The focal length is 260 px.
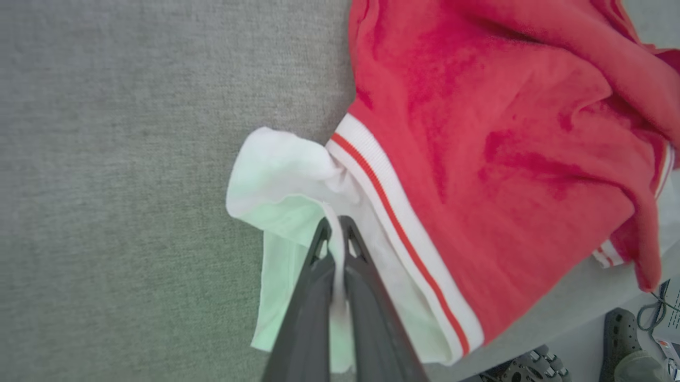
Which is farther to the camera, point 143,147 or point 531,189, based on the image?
point 531,189

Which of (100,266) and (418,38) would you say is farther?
(418,38)

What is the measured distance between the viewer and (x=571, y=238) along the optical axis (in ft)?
0.403

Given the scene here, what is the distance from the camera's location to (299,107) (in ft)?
0.396

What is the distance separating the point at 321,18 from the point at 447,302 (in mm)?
138

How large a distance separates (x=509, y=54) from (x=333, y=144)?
0.117 metres

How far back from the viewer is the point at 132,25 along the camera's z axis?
0.102 meters

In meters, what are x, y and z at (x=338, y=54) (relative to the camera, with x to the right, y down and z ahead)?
(-0.001, -0.062, 0.126)

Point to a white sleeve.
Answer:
(276, 175)

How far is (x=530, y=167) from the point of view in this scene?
14.5cm

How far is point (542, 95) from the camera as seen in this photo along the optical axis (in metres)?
0.152

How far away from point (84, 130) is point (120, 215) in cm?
3.6

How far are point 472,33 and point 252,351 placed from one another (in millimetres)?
201

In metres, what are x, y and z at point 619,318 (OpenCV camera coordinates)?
(0.848, 0.413, 0.746)

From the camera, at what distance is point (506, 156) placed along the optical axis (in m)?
0.145

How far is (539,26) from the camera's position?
0.472 ft

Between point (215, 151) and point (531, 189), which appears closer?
point (215, 151)

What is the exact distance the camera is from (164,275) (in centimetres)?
10.8
